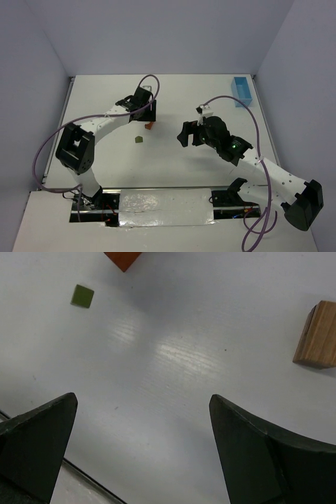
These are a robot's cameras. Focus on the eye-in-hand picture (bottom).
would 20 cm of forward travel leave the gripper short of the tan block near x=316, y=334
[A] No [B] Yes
A
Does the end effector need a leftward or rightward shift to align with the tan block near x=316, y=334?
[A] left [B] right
B
